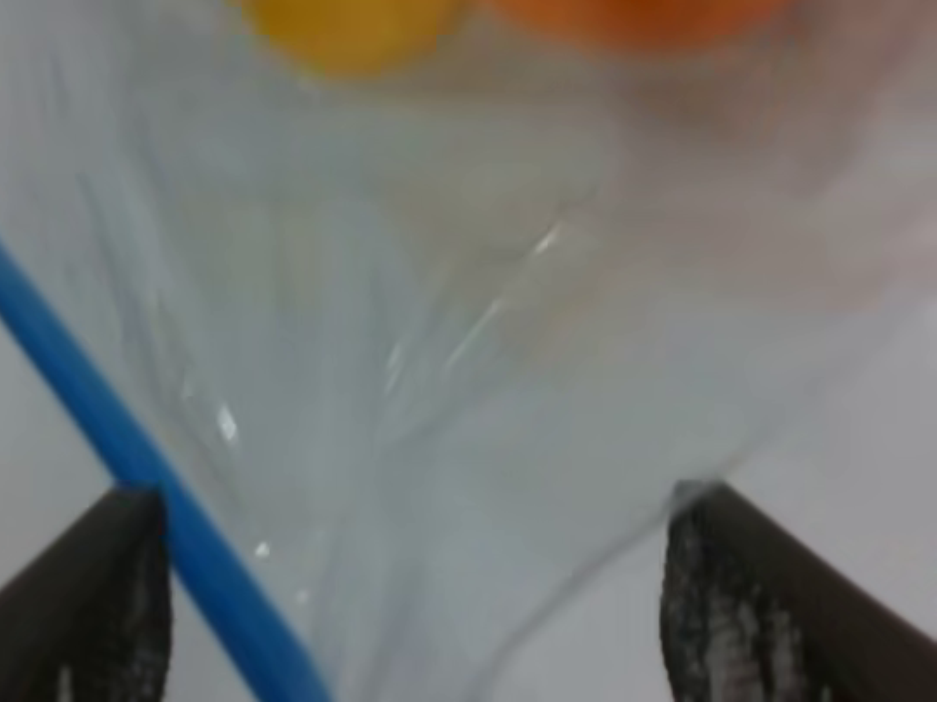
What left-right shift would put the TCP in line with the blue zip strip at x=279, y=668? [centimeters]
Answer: 3.0 cm to the left
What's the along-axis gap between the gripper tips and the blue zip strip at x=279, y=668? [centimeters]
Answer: 11.8 cm
